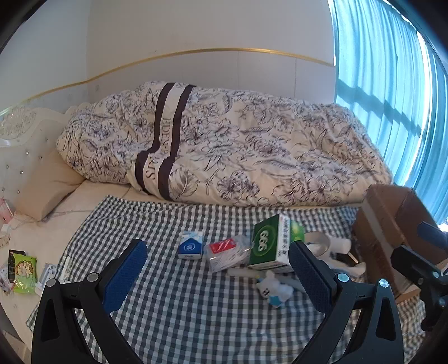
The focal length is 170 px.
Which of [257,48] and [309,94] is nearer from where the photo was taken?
[257,48]

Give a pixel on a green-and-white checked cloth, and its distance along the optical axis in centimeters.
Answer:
(173,314), 25.9 centimeters

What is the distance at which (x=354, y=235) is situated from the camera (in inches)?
14.30

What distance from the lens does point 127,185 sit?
2.088 ft

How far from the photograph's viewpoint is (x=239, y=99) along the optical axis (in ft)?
2.327

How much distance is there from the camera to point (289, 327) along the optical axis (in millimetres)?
219

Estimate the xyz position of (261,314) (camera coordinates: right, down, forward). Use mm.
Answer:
(81, 223, 251)

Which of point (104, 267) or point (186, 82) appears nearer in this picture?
point (104, 267)

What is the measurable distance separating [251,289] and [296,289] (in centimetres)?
9.5

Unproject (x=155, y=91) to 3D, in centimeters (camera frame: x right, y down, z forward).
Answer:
(-29.0, -47.0, 66.9)

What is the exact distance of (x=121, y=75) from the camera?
998 millimetres

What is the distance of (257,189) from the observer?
0.476 meters

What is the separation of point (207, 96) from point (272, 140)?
1.234 ft

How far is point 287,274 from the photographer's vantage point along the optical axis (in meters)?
0.318

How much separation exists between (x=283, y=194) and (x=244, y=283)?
0.274 m

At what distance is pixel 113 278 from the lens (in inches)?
2.64

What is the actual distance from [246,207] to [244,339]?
346 millimetres

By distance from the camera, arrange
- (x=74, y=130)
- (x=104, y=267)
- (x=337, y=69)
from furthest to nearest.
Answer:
(x=337, y=69) > (x=74, y=130) > (x=104, y=267)
